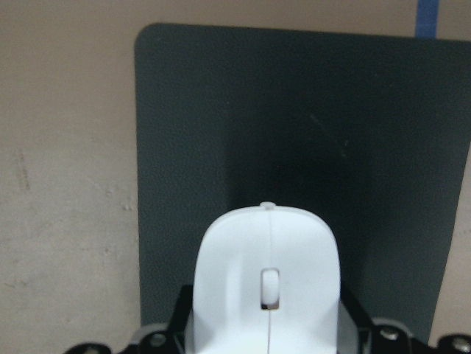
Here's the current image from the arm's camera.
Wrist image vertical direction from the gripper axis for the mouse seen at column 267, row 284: up
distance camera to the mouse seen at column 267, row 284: 5.2 inches
